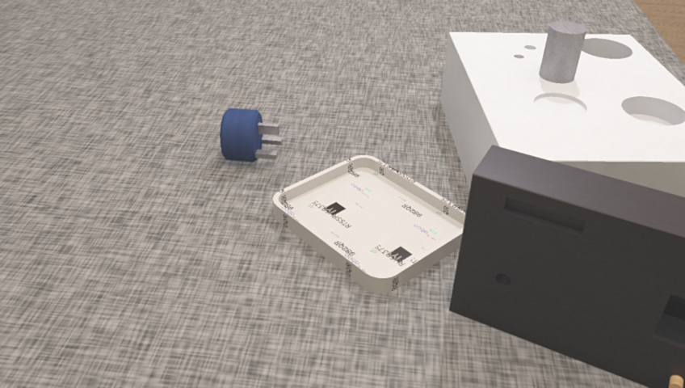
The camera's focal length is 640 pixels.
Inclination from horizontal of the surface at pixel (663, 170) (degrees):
90
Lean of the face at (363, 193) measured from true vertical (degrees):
90
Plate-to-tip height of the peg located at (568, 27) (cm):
4.0
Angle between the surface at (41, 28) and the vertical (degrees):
90
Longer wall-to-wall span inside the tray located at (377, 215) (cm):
11.1
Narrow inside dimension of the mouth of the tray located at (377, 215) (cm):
9.1
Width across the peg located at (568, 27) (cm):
2.7
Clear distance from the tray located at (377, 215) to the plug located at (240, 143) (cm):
4.0
